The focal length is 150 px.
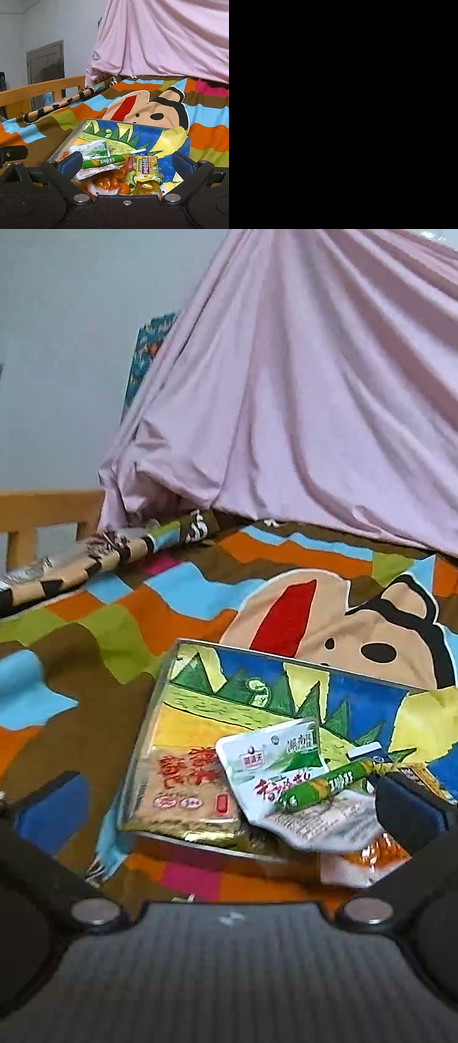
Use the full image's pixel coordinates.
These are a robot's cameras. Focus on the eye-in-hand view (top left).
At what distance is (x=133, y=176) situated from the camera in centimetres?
32.7

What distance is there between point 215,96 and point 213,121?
0.413 ft

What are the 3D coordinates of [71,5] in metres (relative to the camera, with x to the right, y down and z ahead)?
(-0.454, -1.079, 1.234)

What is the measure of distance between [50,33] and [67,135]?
5.020ft

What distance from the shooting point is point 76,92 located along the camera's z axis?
88.2cm

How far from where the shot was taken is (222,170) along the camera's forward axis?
0.071m

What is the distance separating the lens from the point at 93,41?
1206mm

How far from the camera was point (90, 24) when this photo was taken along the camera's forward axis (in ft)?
3.857

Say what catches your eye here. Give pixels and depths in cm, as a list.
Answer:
- orange packet [109, 182]: 30.0 cm
- yellow packet [146, 168]: 33.1 cm
- tray [68, 141]: 45.8 cm

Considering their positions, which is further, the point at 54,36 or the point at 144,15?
the point at 54,36

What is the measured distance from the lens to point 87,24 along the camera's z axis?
1195 mm

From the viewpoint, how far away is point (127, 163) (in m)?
0.352

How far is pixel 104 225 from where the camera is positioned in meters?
0.042

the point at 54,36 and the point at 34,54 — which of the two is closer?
the point at 54,36

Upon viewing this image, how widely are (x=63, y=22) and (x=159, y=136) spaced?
4.962 ft

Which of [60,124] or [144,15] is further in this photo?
[144,15]

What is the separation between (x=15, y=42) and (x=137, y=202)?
102.45 inches

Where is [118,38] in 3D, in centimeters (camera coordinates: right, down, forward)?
(1.8, -46.3, 86.6)
